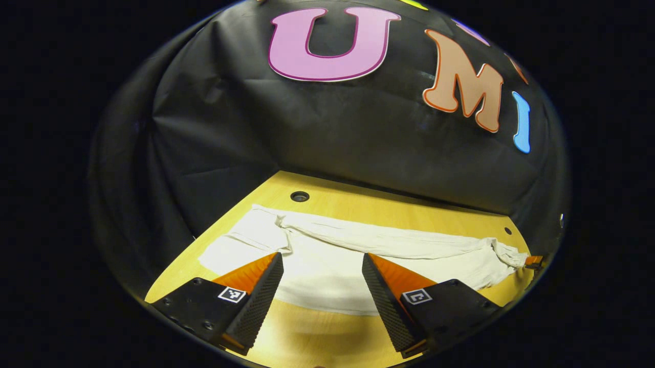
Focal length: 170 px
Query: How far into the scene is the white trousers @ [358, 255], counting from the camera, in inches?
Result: Approximately 11.5 inches.
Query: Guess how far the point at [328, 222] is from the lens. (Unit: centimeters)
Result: Approximately 35.9 centimeters.
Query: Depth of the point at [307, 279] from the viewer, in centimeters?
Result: About 24.2 centimeters from the camera.
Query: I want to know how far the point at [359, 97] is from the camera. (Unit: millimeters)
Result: Maybe 301 millimeters.
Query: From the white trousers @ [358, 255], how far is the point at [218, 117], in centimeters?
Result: Approximately 56.1 centimeters.
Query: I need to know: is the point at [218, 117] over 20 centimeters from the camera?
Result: Yes.
